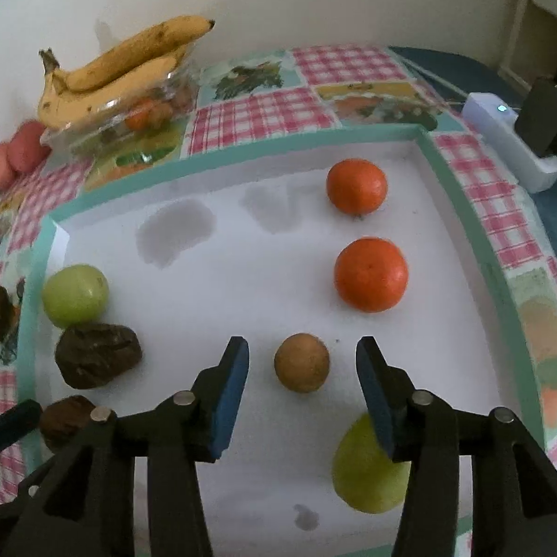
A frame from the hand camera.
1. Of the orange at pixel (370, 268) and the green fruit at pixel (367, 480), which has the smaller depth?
Looking at the orange at pixel (370, 268) and the green fruit at pixel (367, 480), what sits nearer the lens is the green fruit.
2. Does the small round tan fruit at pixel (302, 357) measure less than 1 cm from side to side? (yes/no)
No
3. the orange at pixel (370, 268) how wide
The real-world width of the orange at pixel (370, 268) is close to 3.4 cm.
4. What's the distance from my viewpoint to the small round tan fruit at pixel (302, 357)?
The picture puts the small round tan fruit at pixel (302, 357) at a depth of 11.6 cm.
